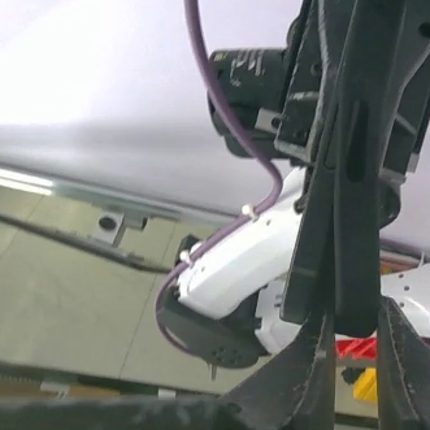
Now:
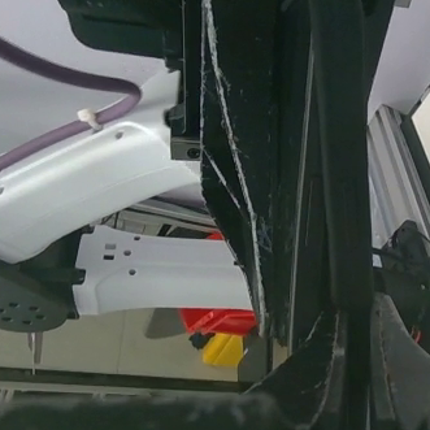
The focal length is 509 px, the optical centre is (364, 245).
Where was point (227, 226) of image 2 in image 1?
moved
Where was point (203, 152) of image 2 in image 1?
moved
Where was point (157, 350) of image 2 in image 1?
hidden
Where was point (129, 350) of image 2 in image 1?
hidden
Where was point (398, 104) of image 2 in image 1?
out of view
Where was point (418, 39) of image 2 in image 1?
out of view
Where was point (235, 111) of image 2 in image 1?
moved
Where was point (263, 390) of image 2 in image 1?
on the gripper
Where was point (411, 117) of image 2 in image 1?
out of view
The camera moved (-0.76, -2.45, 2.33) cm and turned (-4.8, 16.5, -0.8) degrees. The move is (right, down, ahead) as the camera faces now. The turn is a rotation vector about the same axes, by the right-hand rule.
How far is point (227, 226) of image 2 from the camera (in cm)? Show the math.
In image 1: it moved, so can't triangulate
Estimated depth ≈ 20.2 cm
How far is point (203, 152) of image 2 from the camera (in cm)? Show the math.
In image 1: it moved, so can't triangulate
Estimated depth ≈ 19.8 cm
